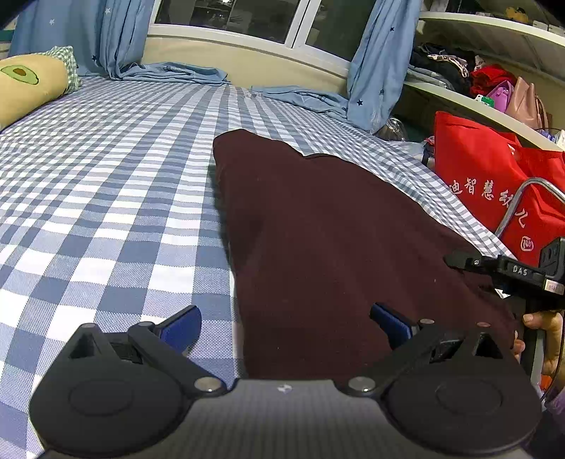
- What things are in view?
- A checked bed with a dark brown cloth on it, a yellow pillow, blue curtains, a window, shelves holding clothes and bags, a red bag, a hand and black gripper parts.
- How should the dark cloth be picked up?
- Pinch an edge and lift gently.
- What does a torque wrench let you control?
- How tightly a bolt is turned.
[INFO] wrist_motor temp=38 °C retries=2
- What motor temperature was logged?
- 38 °C
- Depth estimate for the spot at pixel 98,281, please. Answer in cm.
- Roughly 15.0cm from the viewpoint.
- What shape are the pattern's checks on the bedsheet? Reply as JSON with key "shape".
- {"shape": "square"}
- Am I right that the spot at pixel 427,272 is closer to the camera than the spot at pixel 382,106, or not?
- yes
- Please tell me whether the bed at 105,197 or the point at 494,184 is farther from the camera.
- The point at 494,184 is the farther one.
